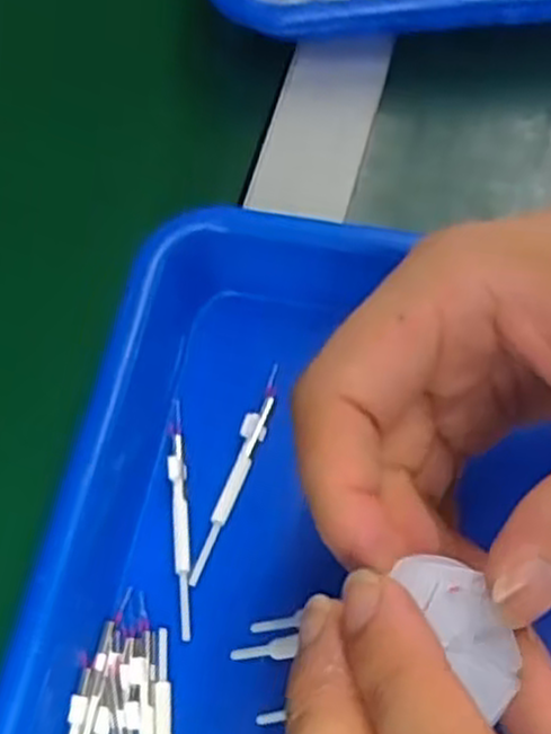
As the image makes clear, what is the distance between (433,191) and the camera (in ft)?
1.132

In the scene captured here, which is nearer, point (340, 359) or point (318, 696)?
point (318, 696)

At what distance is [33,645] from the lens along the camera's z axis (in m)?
0.255

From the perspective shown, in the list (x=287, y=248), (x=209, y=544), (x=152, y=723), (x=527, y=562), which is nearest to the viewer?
(x=527, y=562)

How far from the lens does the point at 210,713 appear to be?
24.9 centimetres

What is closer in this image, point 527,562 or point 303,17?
point 527,562

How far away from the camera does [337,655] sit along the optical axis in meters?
0.158

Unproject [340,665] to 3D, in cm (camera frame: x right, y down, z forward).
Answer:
(1.2, 5.7, 15.6)

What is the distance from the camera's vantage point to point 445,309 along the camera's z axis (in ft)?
0.628

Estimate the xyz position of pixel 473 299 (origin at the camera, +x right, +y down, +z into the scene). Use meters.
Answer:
(0.043, -0.013, 0.191)

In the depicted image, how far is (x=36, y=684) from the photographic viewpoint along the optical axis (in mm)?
248

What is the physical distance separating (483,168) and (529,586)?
0.713ft

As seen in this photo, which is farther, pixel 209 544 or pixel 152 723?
pixel 209 544

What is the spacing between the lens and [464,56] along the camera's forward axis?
38.9 centimetres

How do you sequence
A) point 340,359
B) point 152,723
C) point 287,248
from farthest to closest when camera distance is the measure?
point 287,248 → point 152,723 → point 340,359

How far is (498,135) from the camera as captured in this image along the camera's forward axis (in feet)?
1.183

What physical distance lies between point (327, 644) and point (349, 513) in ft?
0.100

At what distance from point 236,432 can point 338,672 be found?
0.141 m

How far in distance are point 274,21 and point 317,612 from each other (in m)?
0.261

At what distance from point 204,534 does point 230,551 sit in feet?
0.033

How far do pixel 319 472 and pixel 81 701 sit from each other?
115 mm

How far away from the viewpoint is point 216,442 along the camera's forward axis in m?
0.288

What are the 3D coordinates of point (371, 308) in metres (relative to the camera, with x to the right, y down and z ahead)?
(0.021, -0.012, 0.195)
